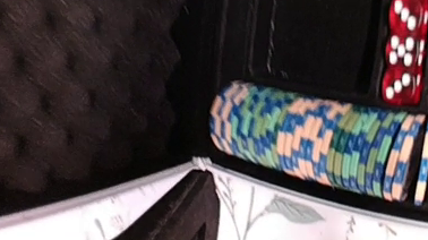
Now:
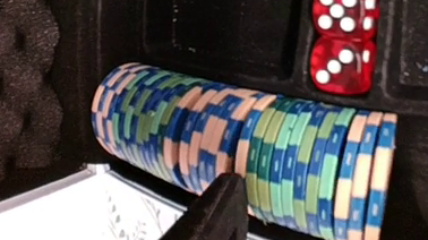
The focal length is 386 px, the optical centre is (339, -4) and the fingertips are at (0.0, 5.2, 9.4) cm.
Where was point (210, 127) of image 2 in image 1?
[309, 123]
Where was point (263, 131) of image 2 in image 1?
[343, 124]
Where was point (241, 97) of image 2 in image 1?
[330, 105]
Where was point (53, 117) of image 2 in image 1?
[168, 120]
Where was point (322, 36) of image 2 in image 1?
[390, 68]
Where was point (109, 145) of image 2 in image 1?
[223, 141]
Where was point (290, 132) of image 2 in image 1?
[362, 124]
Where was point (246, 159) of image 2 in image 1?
[330, 140]
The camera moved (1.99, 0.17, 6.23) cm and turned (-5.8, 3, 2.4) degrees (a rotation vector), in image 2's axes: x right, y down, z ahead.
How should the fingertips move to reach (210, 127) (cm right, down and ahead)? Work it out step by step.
In image 1: (309, 123)
Lens distortion: too large to triangulate
Estimated depth ≈ 10.3 cm
Right of the camera ≈ -3.7 cm
Down from the camera ≈ 3.8 cm
From the fingertips = (right, down, depth) - fingertips = (-3.7, 3.8, 10.3) - (0.0, 5.2, 9.4) = (-3.7, -1.4, 0.9) cm
Between the fingers? maybe
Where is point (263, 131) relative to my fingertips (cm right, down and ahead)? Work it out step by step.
In image 1: (343, 124)
Lens distortion: too large to triangulate
Estimated depth ≈ 9.9 cm
Right of the camera ≈ -2.1 cm
Down from the camera ≈ 3.7 cm
From the fingertips = (right, down, depth) - fingertips = (-2.1, 3.7, 9.9) - (0.0, 5.2, 9.4) = (-2.1, -1.5, 0.5) cm
Between the fingers? maybe
